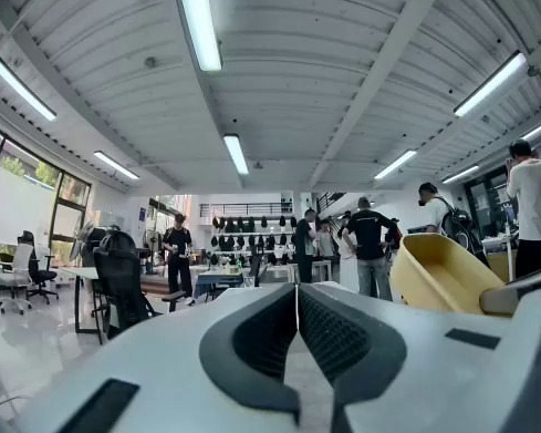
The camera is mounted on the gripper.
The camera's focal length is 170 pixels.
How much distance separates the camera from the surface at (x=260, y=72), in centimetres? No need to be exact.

151 centimetres

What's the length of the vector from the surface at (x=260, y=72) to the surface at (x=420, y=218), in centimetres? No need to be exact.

555 centimetres

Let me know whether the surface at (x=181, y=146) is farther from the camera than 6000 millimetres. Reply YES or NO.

NO

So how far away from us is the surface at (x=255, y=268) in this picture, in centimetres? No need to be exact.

207 centimetres

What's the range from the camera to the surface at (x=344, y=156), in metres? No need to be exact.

3.31 metres

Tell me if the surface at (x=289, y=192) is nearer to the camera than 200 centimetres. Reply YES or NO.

NO

